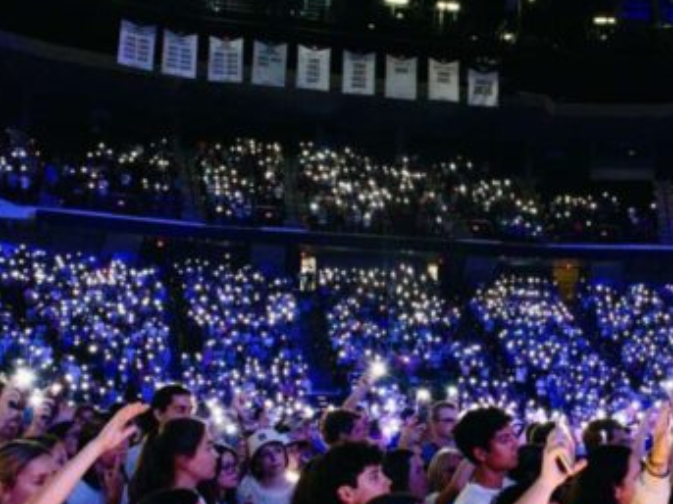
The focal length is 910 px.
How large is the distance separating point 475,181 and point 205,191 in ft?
29.2

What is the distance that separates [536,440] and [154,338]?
15904 millimetres

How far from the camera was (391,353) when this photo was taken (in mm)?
21826

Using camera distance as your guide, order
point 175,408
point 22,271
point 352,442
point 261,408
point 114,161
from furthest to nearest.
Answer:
1. point 114,161
2. point 22,271
3. point 261,408
4. point 175,408
5. point 352,442

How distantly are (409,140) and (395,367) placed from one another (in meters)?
12.9

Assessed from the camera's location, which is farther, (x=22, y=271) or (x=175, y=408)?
(x=22, y=271)

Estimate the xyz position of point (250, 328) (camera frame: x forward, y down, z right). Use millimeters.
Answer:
(22205, 1832, -1979)

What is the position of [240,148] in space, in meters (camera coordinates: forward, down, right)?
(30.65, -3.39, -3.02)

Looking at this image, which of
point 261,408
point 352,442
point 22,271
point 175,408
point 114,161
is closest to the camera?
point 352,442

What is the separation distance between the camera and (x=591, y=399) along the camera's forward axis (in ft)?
66.4

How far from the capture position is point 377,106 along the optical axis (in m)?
30.2

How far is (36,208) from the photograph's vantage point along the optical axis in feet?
86.1

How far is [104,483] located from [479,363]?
57.8 feet

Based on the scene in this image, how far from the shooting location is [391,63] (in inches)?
1087

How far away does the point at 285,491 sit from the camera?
5254 millimetres

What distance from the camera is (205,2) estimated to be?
27.4 m

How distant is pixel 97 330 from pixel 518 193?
15933 mm

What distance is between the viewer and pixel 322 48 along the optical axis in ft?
90.6

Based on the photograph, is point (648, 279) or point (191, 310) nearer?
point (191, 310)

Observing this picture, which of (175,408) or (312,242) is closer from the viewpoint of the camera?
(175,408)

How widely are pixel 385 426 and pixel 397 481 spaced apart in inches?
397

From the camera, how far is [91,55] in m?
27.7

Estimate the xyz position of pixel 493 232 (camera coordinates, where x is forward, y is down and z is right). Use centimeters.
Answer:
(2875, -63, 505)
